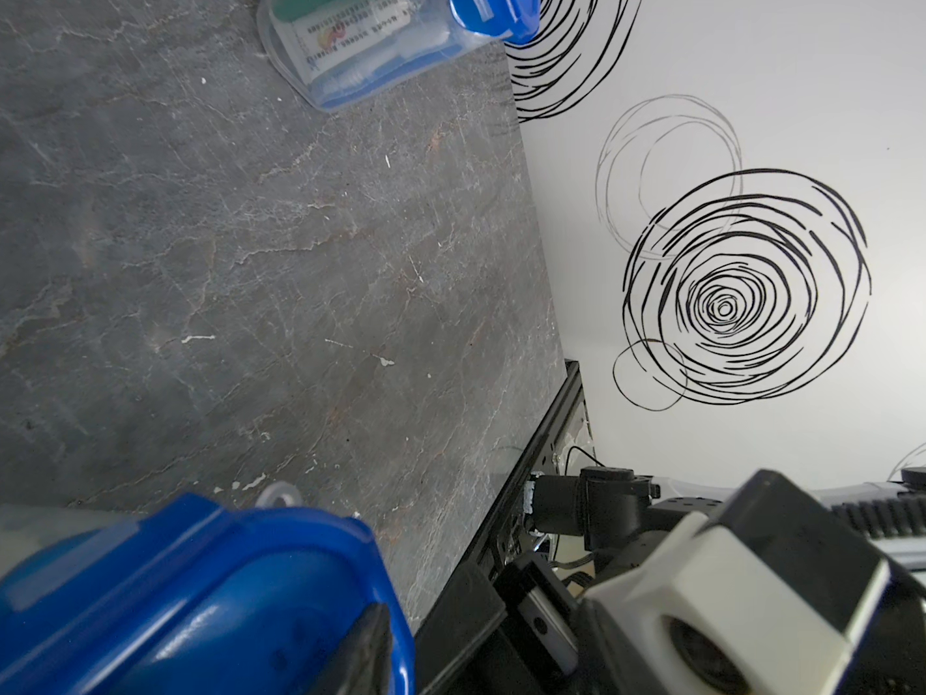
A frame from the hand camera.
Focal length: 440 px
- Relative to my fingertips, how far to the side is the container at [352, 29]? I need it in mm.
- Just about 68 mm left.
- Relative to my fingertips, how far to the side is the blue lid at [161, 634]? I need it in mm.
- Just about 47 mm left.
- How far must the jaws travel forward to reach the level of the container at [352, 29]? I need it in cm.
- Around 22.1 cm forward.
